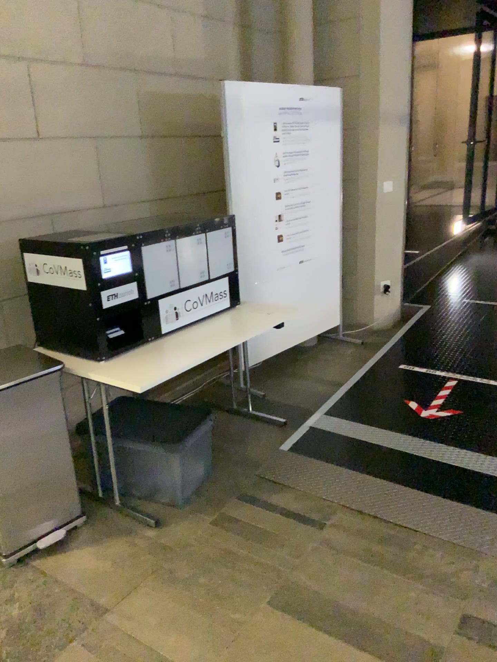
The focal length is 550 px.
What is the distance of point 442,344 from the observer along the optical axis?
387cm

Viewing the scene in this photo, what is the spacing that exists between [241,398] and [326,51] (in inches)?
110

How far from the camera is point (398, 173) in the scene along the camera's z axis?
4.49 metres

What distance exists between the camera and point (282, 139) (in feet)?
12.0

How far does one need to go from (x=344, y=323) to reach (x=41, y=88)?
2928 millimetres

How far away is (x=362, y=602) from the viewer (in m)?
1.93

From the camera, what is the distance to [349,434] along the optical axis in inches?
119

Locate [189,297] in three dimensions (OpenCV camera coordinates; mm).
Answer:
(-295, -133, 2783)

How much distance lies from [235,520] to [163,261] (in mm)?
1226

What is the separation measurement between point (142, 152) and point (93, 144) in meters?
0.41

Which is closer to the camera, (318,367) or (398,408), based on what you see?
(398,408)

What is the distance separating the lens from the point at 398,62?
14.0 feet

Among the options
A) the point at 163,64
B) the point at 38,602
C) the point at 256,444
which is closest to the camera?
the point at 38,602

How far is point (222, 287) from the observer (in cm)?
299

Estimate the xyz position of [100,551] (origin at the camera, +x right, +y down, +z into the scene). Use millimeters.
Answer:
(-601, 933, 2262)

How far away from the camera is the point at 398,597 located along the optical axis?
76.7 inches

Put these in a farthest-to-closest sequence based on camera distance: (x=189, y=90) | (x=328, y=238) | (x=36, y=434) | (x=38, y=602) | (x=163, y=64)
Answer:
1. (x=328, y=238)
2. (x=189, y=90)
3. (x=163, y=64)
4. (x=36, y=434)
5. (x=38, y=602)

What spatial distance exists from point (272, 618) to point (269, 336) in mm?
2217

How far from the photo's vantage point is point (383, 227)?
4531mm

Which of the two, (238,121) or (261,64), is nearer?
(238,121)

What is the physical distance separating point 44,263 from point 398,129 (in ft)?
10.4

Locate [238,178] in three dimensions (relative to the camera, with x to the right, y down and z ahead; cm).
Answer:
(-6, -90, 343)
